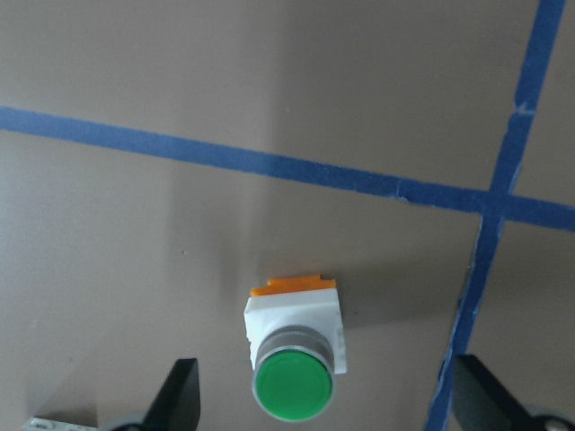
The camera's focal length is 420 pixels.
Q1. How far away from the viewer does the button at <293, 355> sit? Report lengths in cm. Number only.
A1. 13.2

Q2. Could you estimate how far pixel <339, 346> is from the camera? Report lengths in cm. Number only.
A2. 15.8

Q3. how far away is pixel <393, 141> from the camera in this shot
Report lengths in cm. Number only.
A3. 17.4

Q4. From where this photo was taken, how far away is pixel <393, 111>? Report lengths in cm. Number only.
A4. 17.2

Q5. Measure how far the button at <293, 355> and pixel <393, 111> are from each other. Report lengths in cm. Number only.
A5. 10.4

